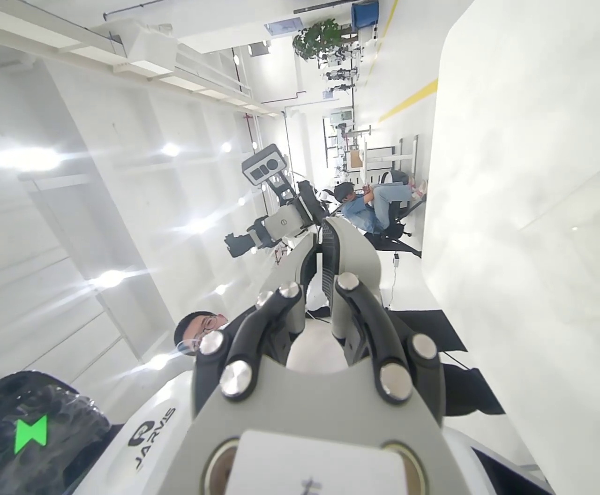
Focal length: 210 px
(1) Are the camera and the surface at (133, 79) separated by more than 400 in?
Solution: No.
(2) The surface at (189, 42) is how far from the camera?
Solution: 445.2 cm.
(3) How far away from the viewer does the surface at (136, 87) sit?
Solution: 449.9 cm.
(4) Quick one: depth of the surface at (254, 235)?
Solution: 31.4 cm.
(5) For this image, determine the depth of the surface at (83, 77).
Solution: 379.1 cm.
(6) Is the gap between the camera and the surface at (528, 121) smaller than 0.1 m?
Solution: No.
